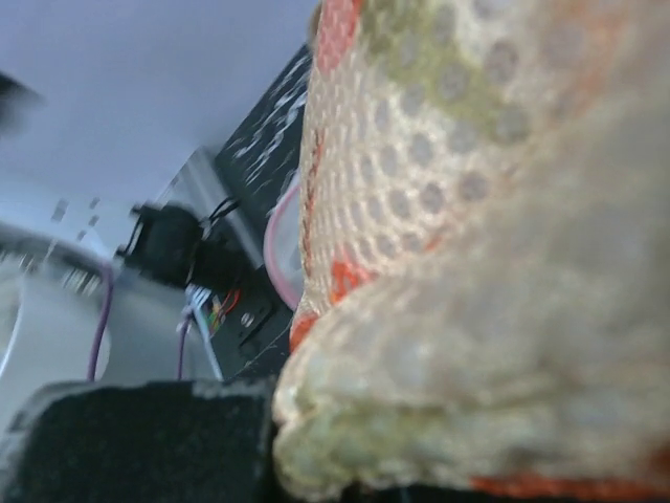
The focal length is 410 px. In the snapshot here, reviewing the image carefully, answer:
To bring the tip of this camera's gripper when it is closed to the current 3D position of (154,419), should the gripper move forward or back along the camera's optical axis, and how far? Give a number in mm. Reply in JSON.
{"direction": "back", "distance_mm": 117}

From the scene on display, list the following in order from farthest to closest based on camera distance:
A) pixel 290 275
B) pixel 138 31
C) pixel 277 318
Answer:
pixel 138 31
pixel 277 318
pixel 290 275

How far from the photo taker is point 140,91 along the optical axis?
0.63 metres

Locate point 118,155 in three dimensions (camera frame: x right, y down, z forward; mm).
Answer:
(-367, -167, 677)

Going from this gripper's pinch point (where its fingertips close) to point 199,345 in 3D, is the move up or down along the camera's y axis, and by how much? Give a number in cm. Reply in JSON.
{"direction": "down", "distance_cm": 9.9}

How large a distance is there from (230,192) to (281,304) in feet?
0.78

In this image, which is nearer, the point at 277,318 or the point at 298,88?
the point at 277,318

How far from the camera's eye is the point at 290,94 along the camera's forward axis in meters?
0.62

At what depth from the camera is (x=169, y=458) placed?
3.0 cm

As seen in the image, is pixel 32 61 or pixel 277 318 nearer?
pixel 277 318

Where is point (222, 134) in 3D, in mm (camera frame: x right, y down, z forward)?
(-210, -218, 735)

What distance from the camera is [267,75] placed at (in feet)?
2.30

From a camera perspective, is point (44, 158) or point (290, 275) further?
point (44, 158)

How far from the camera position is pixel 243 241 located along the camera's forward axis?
550 millimetres

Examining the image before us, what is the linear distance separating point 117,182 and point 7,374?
34.4 cm

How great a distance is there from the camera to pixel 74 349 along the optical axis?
619 millimetres

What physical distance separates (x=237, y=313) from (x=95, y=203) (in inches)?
7.82

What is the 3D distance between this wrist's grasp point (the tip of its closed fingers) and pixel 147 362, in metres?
0.55

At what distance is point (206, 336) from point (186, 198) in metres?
0.27

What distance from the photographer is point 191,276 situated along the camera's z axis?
0.47 m

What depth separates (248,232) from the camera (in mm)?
558

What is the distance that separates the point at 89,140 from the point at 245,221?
302 millimetres

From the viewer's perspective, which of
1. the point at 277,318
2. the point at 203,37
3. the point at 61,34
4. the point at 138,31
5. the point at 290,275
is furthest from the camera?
the point at 203,37

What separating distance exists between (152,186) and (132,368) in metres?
0.32

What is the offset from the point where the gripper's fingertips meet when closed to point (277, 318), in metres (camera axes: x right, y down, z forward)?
(-0.068, 0.051, 0.317)

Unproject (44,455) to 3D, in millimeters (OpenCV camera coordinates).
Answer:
(-22, 15, 30)

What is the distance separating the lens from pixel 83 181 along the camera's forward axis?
677 mm
